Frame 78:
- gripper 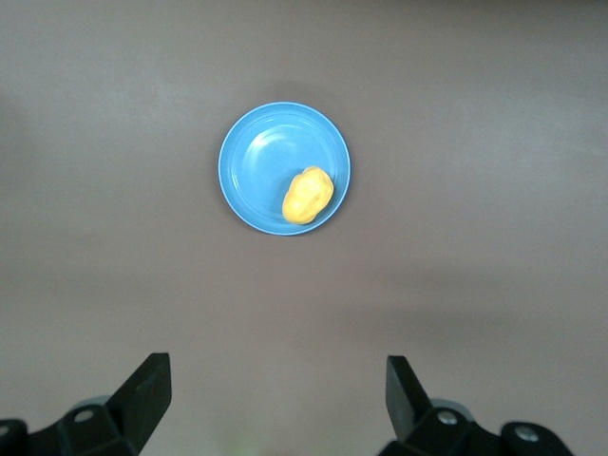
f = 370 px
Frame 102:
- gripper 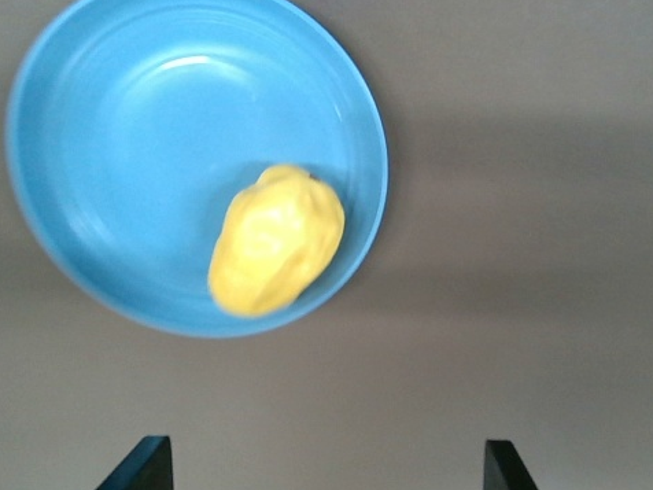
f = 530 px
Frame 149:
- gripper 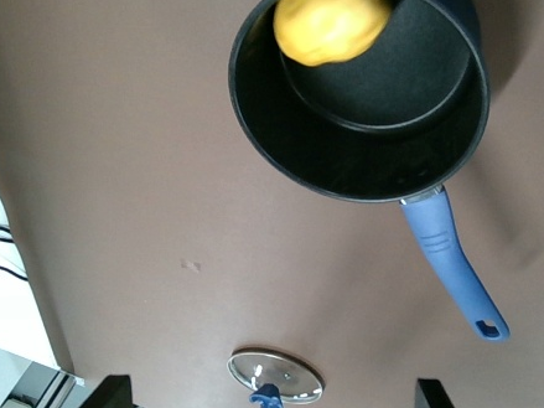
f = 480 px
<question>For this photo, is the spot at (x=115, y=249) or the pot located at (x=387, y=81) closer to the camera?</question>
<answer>The pot located at (x=387, y=81).</answer>
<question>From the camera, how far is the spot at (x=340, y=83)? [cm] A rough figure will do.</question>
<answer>Around 39 centimetres.</answer>
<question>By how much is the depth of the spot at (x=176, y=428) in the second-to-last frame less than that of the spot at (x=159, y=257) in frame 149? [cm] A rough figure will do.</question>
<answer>30 centimetres.</answer>
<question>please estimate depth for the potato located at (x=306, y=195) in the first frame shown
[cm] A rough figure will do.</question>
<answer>Around 53 centimetres.</answer>
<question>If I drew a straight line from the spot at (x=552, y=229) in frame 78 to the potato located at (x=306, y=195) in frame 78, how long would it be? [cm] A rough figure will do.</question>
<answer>Around 41 centimetres.</answer>
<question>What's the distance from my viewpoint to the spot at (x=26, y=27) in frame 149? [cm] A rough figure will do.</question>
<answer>Around 47 centimetres.</answer>
